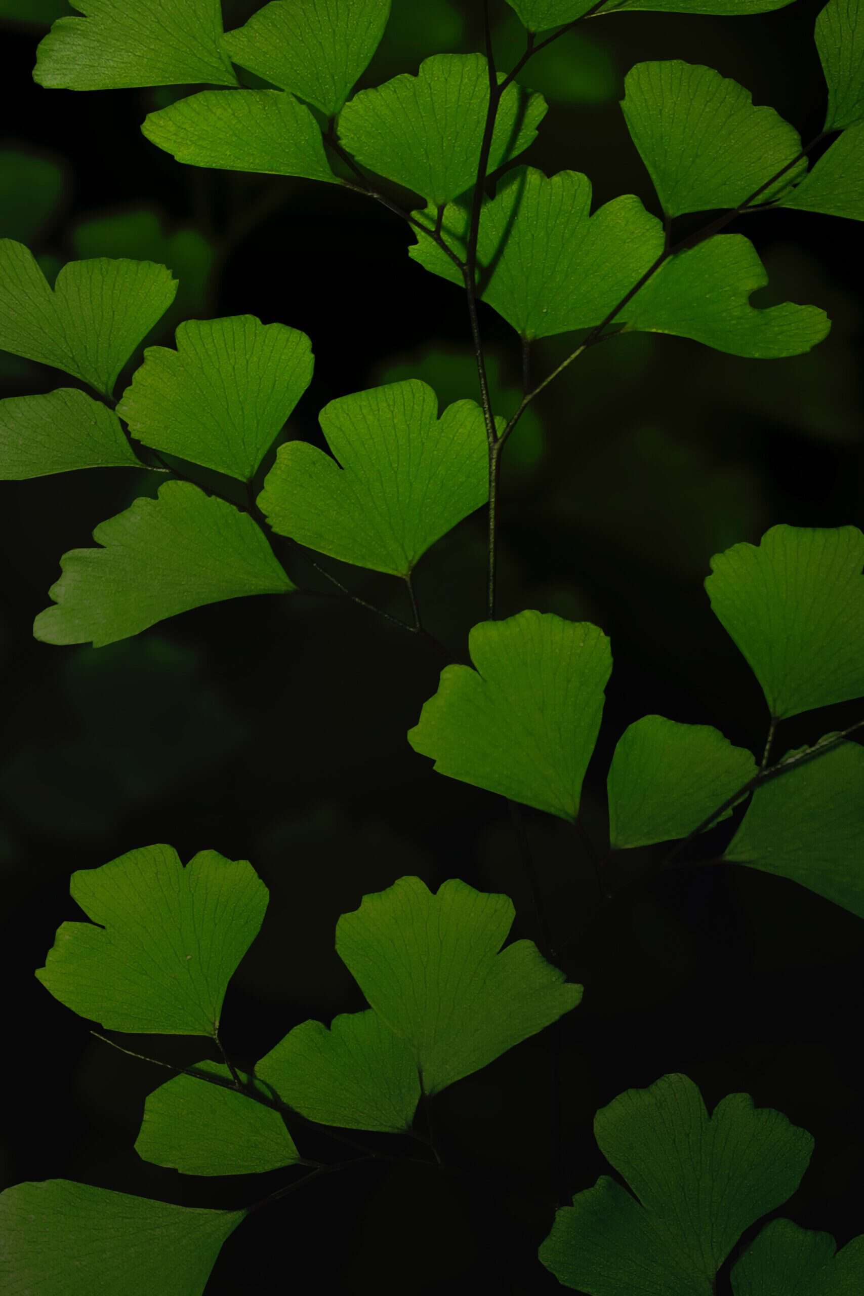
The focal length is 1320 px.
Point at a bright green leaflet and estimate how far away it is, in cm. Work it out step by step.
Position in the image: (158, 568)
Opposite edges: (36, 617), (259, 529)
Apparent size = √((259 − 36)² + (617 − 529)²) = 240 px
True size ≈ 1.8 cm
Distance from the camera = focal length × true size / apparent size = 1320 × 1.8 / 240 = 9.9 cm
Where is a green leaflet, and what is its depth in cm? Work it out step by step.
Position in the image: (450, 976)
Opposite edges: (354, 911), (535, 1033)
Apparent size = √((535 − 354)² + (1033 − 911)²) = 218 px
True size ≈ 1.5 cm
Distance from the camera = focal length × true size / apparent size = 1320 × 1.5 / 218 = 9.1 cm
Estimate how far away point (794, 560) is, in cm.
9.3
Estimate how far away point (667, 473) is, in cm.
11.3
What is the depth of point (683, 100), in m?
0.09
